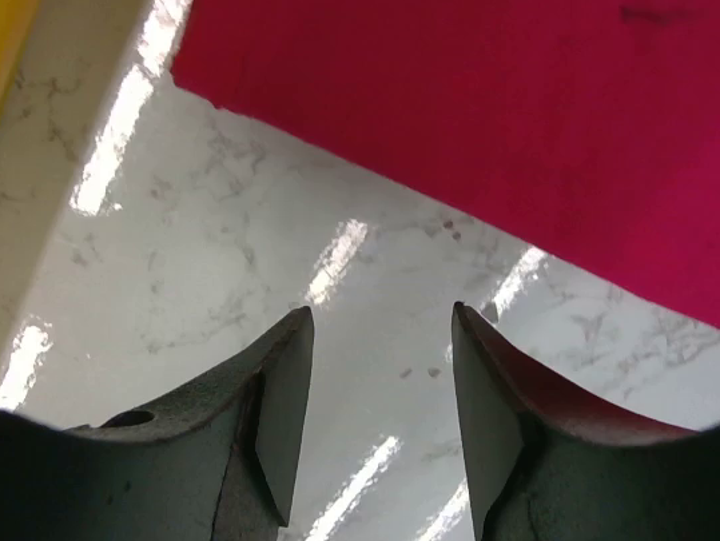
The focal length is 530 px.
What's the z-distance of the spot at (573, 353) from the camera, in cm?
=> approx. 21.9 cm
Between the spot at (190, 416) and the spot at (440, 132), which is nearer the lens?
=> the spot at (190, 416)
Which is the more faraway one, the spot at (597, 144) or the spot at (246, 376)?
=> the spot at (597, 144)
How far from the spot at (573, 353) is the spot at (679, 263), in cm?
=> approx. 5.5 cm
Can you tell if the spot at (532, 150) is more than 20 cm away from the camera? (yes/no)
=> no
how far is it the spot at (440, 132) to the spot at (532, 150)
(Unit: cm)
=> approx. 3.3 cm
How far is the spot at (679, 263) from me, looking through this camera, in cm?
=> approx. 20.1 cm
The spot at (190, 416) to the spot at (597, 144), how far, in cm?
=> approx. 15.3 cm
